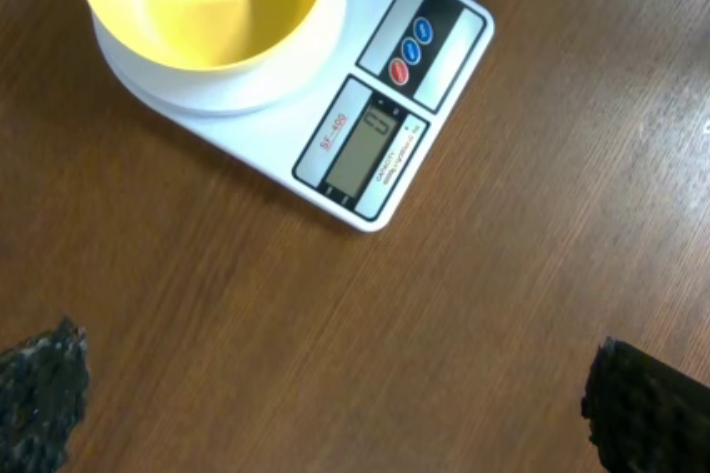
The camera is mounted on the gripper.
The scale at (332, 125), left or right of the fingertips, and how much, in centimetres?
=> Left 0.7cm
Estimate the straight-line distance from the gripper tips to the display. Give it in centimetres.
=> 22.5cm
Determine if the end effector, advanced 52cm along its pointing direction, would still be short of the scale. Answer yes or no.
=> No
